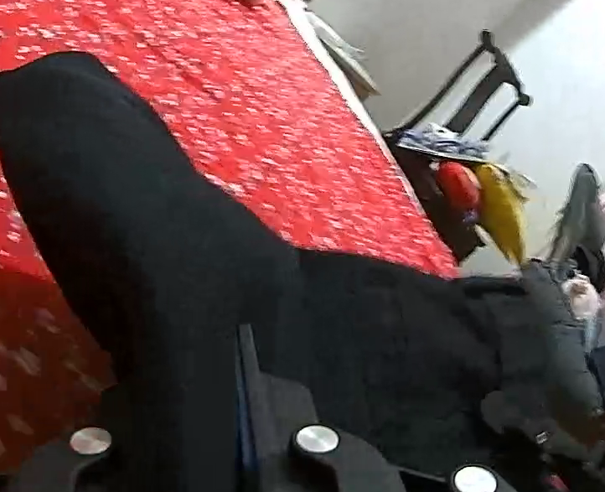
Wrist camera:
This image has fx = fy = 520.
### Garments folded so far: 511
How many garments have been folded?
511 garments

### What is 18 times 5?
90

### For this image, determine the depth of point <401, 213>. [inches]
33.6 inches.

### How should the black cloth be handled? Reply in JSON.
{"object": "black cloth", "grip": "pinch an edge or fold", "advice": "lift slowly and keep it from snagging"}

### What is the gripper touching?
The gripper appears to be touching a piece of black fabric.

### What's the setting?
It is an indoor room with a patterned red cloth spread over a large surface.

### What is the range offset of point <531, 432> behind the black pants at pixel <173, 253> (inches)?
4.3 inches.

